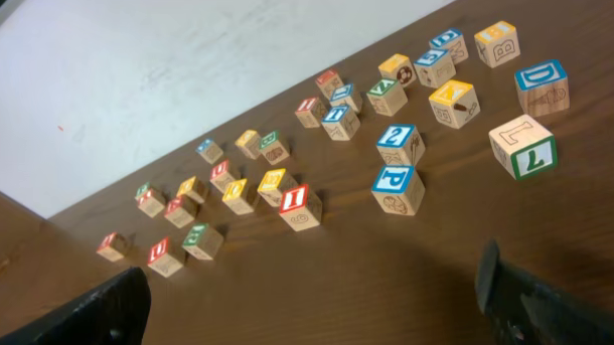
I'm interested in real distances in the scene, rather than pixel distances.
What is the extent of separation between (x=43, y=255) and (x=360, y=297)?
78.2 centimetres

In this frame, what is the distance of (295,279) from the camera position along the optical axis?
29.2 cm

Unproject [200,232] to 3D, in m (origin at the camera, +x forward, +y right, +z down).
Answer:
(0.371, -0.120, 0.069)

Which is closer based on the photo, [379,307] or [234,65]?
[379,307]

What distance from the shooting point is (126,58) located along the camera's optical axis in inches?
23.60

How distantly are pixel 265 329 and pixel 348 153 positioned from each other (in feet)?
0.669

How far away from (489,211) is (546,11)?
27.8 centimetres

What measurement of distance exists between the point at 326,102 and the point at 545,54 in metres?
0.269

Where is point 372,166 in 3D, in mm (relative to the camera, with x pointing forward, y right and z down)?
(340, 69, -6)

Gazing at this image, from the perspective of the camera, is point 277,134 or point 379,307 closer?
point 379,307

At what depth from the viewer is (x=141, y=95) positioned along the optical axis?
0.645 m

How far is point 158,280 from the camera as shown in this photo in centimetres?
40.8

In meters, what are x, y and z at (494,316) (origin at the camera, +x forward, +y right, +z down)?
(0.088, 0.052, 0.039)

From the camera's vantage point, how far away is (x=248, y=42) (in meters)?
0.563

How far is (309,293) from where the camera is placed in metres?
0.274

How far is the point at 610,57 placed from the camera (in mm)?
272

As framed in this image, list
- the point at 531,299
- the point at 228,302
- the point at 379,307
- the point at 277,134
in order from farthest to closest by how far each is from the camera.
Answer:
1. the point at 277,134
2. the point at 228,302
3. the point at 379,307
4. the point at 531,299

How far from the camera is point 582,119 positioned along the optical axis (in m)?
0.248

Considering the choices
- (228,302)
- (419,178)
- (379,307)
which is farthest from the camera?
(228,302)

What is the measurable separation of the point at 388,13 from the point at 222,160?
1.172 ft

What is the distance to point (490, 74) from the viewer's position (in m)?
0.339

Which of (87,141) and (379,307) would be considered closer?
(379,307)

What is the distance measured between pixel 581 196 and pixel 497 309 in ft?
0.591
